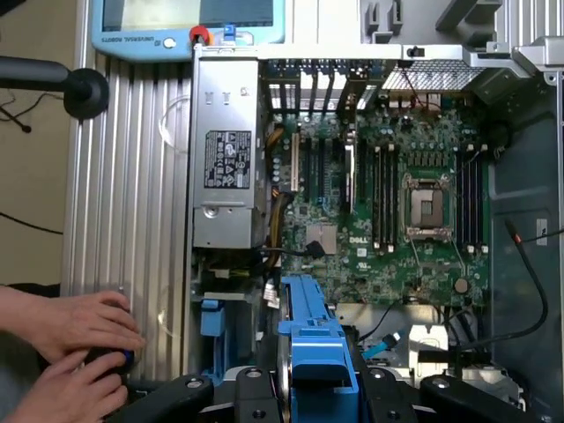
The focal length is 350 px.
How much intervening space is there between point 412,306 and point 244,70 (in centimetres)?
40.9

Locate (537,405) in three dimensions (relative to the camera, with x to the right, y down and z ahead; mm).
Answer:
(298, 221, 400)

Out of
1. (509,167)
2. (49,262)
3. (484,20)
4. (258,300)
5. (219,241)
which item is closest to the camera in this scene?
(219,241)

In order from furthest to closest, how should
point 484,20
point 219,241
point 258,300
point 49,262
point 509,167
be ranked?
point 49,262, point 484,20, point 509,167, point 258,300, point 219,241

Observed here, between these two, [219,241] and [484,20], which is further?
[484,20]

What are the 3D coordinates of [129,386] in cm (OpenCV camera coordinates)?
(-23.5, 26.5, 53.3)

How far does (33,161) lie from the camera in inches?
57.72

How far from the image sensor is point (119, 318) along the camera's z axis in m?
0.51

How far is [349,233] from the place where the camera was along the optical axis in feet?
1.71

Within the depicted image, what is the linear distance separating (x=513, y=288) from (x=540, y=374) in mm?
103

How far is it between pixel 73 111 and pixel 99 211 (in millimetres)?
169

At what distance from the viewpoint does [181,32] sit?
0.52 metres

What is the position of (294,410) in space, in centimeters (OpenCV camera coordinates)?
(0.4, 5.3, 9.5)

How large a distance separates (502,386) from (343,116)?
40.7 cm

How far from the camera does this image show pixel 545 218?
38.7 centimetres

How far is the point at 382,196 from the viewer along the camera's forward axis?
0.52 meters

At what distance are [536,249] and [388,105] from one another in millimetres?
274

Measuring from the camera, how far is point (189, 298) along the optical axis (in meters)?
0.37

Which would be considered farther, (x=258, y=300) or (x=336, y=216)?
(x=336, y=216)

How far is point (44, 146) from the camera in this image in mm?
1468

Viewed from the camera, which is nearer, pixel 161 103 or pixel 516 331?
pixel 516 331

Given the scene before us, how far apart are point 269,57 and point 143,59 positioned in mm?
252

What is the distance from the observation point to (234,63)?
1.262 ft
